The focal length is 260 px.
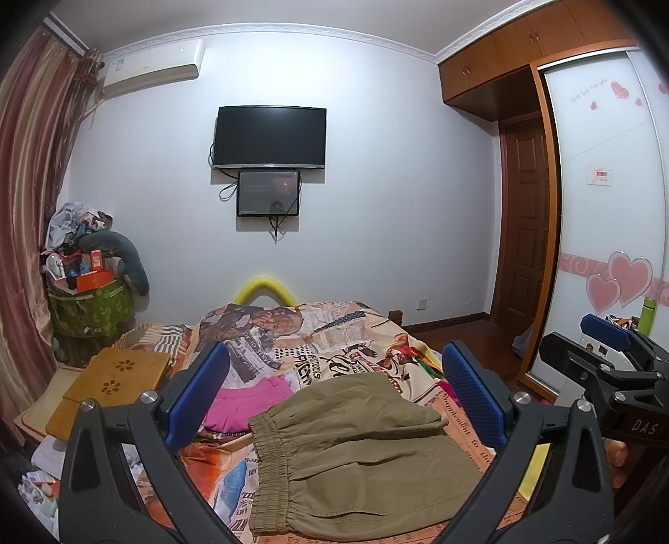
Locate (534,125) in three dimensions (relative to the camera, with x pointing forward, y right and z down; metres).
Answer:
(1.460, 1.723, -1.248)

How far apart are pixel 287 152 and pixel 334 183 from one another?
0.38 metres

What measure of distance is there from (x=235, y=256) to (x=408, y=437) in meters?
1.48

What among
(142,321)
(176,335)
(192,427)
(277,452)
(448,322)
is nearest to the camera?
(192,427)

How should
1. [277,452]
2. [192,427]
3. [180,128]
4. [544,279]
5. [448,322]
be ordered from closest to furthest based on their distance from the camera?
1. [192,427]
2. [277,452]
3. [544,279]
4. [180,128]
5. [448,322]

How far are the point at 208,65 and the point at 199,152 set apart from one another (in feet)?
2.36

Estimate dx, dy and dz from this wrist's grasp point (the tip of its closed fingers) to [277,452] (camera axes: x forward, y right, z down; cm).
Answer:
(22.6, -10.1, 28.3)

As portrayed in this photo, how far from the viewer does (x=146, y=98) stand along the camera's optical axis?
115.9 centimetres

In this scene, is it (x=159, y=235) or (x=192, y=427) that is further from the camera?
(x=159, y=235)

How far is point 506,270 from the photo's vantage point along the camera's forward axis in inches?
80.41

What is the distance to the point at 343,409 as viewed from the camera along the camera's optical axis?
47.5cm

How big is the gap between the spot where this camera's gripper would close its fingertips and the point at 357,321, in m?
0.80

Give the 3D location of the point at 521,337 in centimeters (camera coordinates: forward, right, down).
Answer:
(153.3, 140.6, 51.8)

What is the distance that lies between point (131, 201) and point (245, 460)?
69.05 inches

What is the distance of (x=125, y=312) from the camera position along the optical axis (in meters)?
1.25

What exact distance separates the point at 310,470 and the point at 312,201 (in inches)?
61.43

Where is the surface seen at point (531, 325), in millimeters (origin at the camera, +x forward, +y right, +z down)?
(1566, 1546, 443)

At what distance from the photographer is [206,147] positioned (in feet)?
4.56

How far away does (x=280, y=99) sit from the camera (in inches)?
57.05

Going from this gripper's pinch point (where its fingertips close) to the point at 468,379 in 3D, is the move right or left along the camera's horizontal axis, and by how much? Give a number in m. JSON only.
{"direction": "right", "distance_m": 0.050}

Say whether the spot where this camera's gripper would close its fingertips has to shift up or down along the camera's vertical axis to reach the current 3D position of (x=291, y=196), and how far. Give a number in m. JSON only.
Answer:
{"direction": "up", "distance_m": 0.490}

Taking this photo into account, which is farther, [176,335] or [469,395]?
[176,335]

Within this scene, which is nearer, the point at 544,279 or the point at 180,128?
the point at 544,279

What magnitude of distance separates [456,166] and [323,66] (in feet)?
4.49

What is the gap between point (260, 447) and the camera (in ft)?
1.21

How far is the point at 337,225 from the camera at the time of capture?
1.74m

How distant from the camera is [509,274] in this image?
2.01 meters
